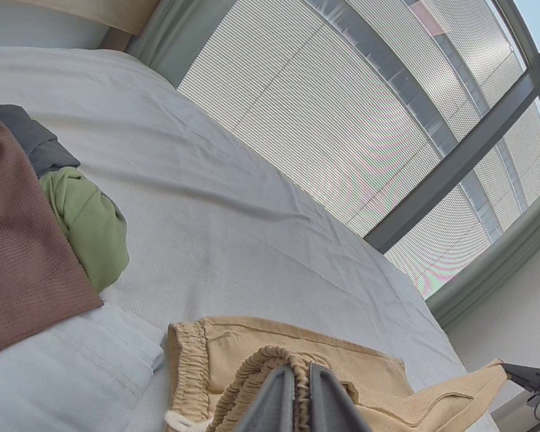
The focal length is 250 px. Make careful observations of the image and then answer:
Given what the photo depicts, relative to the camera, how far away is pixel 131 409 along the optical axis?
0.13 m

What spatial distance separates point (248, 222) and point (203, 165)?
178 millimetres

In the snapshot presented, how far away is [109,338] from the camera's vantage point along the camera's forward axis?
0.488 feet

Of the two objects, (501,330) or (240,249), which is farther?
(501,330)

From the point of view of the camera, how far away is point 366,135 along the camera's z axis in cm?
115.0

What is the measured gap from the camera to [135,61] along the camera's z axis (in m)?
0.81

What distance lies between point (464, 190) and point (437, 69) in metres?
0.71

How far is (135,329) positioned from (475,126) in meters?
1.74

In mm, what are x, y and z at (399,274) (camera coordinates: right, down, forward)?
(723, 325, 1249)

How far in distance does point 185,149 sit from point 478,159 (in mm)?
1470

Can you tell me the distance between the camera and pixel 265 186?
0.76m

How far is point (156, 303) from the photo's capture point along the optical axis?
0.23 metres

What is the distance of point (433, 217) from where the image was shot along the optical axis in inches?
50.86

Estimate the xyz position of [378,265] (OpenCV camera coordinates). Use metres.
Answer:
(0.491, 0.221, 1.045)

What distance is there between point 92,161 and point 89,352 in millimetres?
269

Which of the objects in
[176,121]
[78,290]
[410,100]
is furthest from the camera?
[410,100]

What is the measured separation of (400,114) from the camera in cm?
110.4

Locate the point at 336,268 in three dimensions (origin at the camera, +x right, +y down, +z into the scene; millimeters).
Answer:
(175, 139, 631)

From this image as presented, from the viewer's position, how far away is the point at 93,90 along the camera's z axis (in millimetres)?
446

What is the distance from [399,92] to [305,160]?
1.917 feet

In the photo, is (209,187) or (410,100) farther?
(410,100)

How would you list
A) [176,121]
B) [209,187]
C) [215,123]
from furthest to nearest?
1. [215,123]
2. [176,121]
3. [209,187]

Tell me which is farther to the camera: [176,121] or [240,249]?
[176,121]
